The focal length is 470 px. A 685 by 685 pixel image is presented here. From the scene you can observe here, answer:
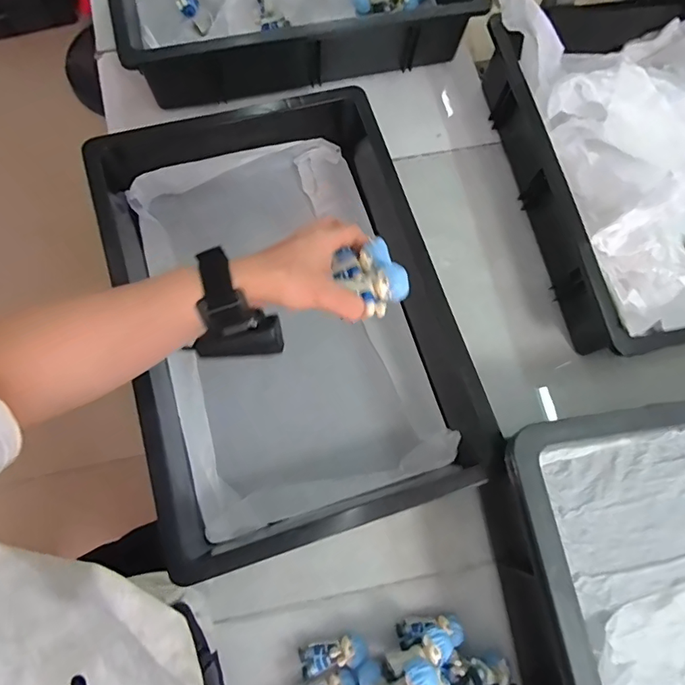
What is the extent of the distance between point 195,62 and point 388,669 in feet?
2.160

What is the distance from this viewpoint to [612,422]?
41.1 centimetres

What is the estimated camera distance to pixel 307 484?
482 millimetres

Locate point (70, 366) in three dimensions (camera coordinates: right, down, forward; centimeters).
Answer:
(-18.8, 1.7, 32.3)

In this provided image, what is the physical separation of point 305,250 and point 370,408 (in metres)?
0.217

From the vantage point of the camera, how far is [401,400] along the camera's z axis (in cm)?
51.7

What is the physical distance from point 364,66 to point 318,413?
458mm

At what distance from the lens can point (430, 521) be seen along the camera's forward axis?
0.497 m

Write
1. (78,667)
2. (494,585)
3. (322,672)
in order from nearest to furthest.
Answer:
(78,667), (322,672), (494,585)

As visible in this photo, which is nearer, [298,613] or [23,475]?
[298,613]

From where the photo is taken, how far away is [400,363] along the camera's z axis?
0.544m

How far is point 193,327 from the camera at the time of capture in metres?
0.356

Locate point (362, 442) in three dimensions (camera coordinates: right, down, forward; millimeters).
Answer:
(22, 108, 503)

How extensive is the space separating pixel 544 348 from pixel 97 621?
0.525 m

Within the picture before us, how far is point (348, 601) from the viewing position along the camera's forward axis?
1.526 ft

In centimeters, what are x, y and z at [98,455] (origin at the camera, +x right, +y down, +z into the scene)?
(-62.2, 28.8, 118.8)

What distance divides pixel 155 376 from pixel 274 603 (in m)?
0.261

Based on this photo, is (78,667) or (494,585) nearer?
(78,667)

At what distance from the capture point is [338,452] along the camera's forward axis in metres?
0.497

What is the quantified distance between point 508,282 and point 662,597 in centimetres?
37.9

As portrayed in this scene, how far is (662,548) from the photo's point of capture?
492 mm

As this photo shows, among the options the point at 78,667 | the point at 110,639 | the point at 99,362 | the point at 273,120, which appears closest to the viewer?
the point at 78,667

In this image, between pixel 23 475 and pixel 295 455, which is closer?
pixel 295 455
